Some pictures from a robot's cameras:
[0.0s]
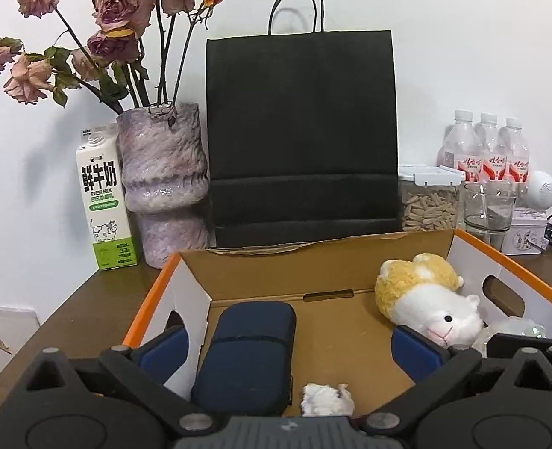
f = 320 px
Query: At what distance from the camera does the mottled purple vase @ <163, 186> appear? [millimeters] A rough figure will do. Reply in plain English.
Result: It's 423mm away.
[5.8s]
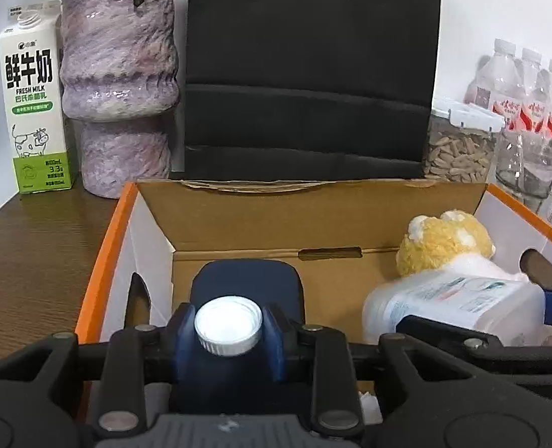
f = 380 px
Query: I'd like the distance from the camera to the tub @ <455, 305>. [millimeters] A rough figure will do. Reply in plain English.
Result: Maybe 154mm.
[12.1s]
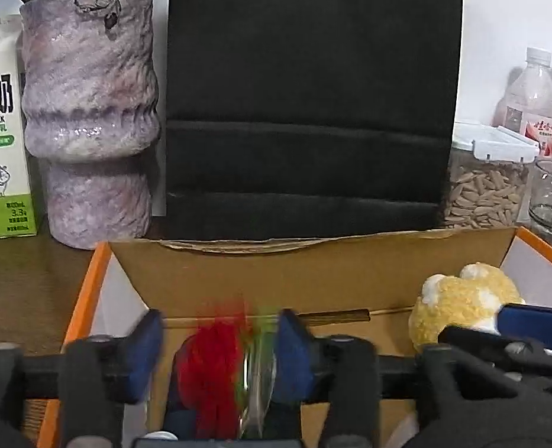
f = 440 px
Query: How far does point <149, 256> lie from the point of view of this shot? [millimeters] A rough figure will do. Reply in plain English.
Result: I'd say 287mm.
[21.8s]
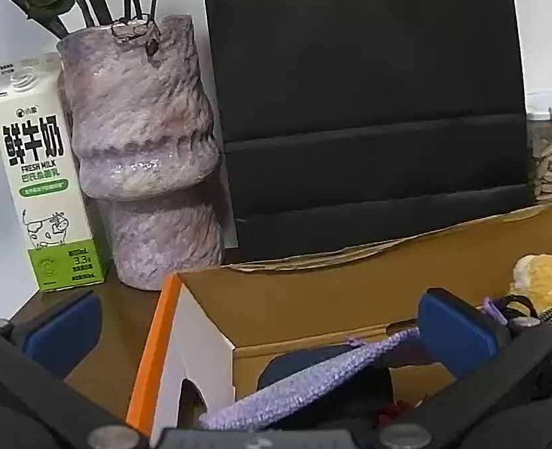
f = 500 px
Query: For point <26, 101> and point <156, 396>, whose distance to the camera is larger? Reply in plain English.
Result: Point <26, 101> is further away.
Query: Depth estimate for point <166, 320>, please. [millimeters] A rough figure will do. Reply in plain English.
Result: Looks like 263mm.
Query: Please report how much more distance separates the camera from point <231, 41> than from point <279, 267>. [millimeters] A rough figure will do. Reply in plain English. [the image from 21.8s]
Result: by 63mm
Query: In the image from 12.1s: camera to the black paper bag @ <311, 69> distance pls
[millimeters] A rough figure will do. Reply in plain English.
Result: Close to 359mm.
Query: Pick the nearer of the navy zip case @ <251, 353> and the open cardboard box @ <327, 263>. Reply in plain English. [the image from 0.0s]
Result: The navy zip case, by the look of it.
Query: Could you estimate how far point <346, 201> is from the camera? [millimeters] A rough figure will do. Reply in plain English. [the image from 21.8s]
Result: That's 419mm.
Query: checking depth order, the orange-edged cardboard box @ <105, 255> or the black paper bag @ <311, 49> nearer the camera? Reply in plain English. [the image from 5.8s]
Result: That would be the orange-edged cardboard box.
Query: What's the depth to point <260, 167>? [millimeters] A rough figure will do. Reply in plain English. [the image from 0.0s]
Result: Roughly 428mm from the viewpoint.
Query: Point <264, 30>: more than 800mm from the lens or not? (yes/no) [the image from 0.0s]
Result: No.
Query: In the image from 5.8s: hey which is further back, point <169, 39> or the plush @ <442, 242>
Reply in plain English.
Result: Probably point <169, 39>.
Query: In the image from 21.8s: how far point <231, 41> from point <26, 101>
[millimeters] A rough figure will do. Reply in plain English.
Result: My estimate is 208mm.
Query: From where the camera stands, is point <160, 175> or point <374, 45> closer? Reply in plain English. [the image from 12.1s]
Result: Point <374, 45> is the nearer one.
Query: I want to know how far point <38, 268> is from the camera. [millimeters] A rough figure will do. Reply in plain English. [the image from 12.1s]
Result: About 371mm.
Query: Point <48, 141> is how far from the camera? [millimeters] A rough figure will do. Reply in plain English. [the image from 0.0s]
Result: That's 528mm.
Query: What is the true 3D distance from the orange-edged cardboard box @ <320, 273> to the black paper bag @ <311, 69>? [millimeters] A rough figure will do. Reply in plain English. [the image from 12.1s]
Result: I'd say 171mm.
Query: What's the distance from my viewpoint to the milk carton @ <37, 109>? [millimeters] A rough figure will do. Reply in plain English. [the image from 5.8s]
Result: Roughly 355mm from the viewpoint.
